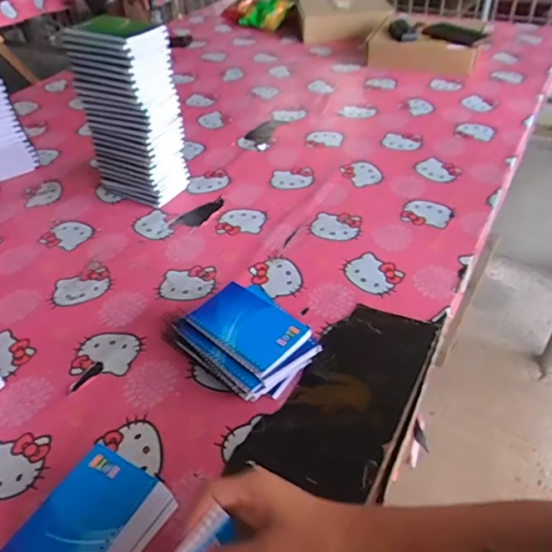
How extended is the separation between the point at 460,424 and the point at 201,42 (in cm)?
148.6

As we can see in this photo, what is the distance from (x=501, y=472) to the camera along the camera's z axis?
1.436 meters

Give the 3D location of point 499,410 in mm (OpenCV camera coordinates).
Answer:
(712, 430, 1571)

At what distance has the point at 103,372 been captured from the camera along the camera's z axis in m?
0.617

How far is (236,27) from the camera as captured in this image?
1696 mm

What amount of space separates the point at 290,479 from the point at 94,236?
532 millimetres

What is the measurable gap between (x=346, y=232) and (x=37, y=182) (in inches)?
24.49

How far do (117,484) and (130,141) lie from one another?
560mm

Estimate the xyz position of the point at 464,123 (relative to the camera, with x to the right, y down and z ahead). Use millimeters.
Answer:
(428, -346, 1120)

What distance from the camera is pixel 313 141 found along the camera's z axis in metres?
1.046

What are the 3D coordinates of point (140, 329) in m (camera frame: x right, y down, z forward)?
(-0.184, 0.073, 0.667)

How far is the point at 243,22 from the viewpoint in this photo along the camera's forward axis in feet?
5.610

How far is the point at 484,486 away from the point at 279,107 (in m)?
1.193

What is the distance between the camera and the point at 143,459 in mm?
525

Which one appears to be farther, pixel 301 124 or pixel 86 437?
pixel 301 124

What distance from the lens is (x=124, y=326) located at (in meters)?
0.676

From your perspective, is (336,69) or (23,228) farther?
(336,69)

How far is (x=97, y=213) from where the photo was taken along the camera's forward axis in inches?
34.51

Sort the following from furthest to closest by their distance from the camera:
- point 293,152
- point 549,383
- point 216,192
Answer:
point 549,383 → point 293,152 → point 216,192

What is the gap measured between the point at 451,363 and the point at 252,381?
3.970 ft

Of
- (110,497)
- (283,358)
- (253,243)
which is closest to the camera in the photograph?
(110,497)

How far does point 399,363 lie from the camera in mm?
609

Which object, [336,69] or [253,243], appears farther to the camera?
[336,69]
